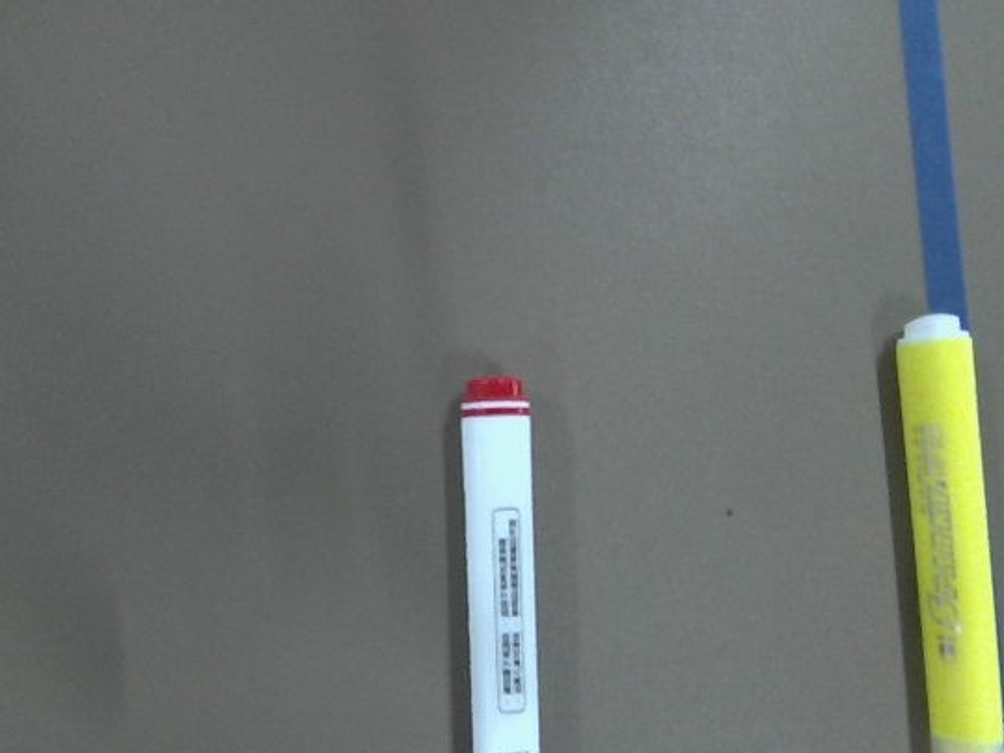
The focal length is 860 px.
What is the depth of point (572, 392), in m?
0.207
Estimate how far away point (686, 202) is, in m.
0.209
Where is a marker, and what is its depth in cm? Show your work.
Location: (494, 410)
Edges: (469, 636), (535, 634)
Apparent size = √((535 - 469)² + (636 - 634)²) = 66 px
True size ≈ 1.5 cm
Depth = focal length · true size / apparent size = 860 · 1.5 / 66 = 19.5 cm
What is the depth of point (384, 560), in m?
0.204
